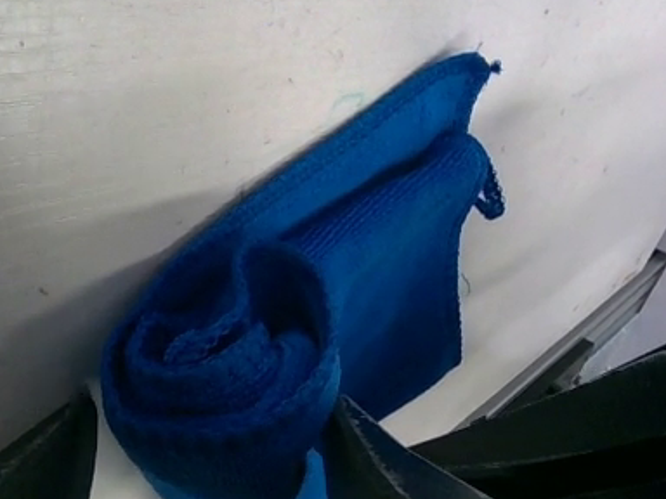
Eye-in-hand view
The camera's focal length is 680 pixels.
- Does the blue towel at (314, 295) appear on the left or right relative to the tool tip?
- right
